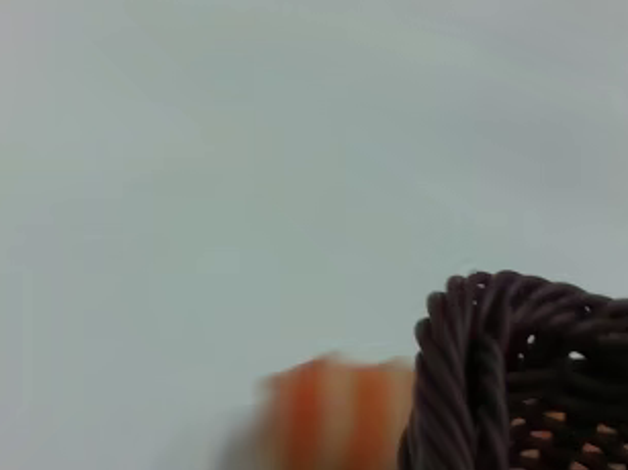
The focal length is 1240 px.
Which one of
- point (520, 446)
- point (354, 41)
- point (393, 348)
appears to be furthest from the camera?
point (354, 41)

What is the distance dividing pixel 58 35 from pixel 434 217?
0.762 feet

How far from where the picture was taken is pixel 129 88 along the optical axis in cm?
64.4

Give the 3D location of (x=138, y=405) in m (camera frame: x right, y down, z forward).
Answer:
(-0.067, 0.066, 0.475)

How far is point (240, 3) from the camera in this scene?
732 mm

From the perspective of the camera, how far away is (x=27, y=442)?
0.451 m

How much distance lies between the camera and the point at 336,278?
55.3cm

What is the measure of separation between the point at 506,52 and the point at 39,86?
0.273 metres

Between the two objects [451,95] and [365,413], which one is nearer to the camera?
[365,413]

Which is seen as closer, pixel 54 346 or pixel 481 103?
pixel 54 346

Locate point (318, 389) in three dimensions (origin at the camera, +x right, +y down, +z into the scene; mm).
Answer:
(1, 54, 432)

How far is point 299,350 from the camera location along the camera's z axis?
51.3 cm

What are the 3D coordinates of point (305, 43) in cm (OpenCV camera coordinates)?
(-0.5, -10.8, 70.8)

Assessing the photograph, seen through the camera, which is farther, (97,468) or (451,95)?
(451,95)

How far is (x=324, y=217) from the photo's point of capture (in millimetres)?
586

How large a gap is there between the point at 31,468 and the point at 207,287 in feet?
0.407

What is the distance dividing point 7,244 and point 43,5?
0.211 meters

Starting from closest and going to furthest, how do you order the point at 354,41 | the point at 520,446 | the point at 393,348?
the point at 520,446 → the point at 393,348 → the point at 354,41

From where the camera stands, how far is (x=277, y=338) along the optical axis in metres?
0.516

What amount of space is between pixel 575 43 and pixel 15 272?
1.270 feet

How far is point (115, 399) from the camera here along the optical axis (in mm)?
474

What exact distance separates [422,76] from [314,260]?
0.595 feet

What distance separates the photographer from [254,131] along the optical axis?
631 millimetres
